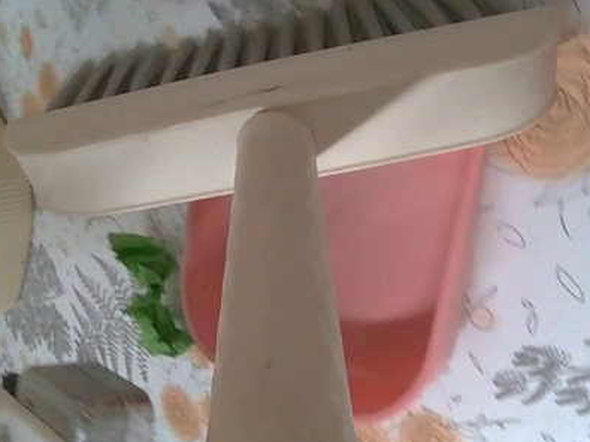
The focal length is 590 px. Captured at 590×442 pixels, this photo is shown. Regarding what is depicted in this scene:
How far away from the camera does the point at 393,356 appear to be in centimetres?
23.2

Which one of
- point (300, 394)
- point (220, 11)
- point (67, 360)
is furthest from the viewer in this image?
point (67, 360)

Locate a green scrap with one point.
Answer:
[147,287]

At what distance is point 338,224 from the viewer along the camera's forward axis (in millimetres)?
247

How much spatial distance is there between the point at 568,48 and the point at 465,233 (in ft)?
0.218

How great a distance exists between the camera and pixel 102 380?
0.167 m

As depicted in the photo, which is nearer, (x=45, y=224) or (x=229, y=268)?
(x=229, y=268)

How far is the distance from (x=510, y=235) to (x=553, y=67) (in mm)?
65

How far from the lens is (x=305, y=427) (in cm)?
7.9

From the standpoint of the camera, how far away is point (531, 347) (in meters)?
0.205

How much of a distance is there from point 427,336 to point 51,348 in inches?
15.22

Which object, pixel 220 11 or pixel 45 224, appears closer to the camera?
pixel 220 11

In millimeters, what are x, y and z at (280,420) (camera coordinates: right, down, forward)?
(-2, 28, 80)

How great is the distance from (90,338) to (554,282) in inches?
13.82

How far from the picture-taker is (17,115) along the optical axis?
0.445 metres

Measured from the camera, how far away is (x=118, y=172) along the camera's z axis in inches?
6.36

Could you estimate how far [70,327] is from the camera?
46.0 cm

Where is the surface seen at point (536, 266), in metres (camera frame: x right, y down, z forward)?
(0.082, 0.016, 0.199)

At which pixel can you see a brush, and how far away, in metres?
(286,108), 0.152 metres
